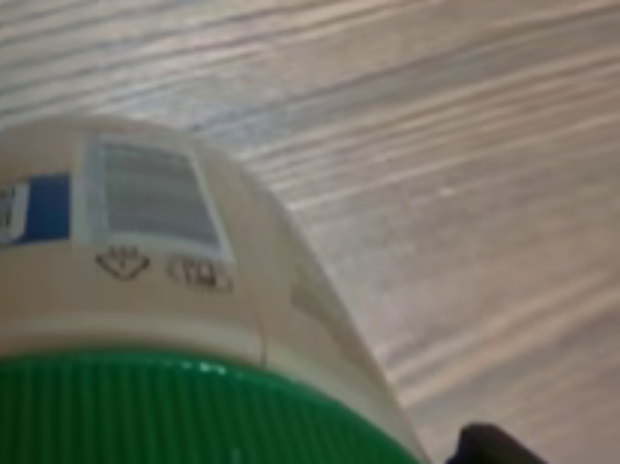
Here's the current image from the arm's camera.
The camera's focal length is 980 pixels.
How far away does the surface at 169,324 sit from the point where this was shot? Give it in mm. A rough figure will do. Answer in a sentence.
The depth is 79 millimeters.
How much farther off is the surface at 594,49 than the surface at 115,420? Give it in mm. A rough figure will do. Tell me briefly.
235 millimeters.
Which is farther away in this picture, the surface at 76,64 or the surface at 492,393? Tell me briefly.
Farther: the surface at 492,393
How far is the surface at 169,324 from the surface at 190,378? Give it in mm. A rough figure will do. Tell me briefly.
6 millimeters
